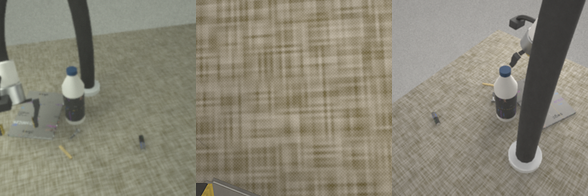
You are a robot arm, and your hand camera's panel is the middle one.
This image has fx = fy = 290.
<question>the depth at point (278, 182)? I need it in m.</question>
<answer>0.188</answer>
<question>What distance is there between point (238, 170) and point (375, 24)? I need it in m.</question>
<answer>0.131</answer>
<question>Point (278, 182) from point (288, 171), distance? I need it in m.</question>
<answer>0.009</answer>
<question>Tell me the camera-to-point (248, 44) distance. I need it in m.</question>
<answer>0.201</answer>
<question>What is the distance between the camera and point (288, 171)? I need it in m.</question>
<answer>0.188</answer>
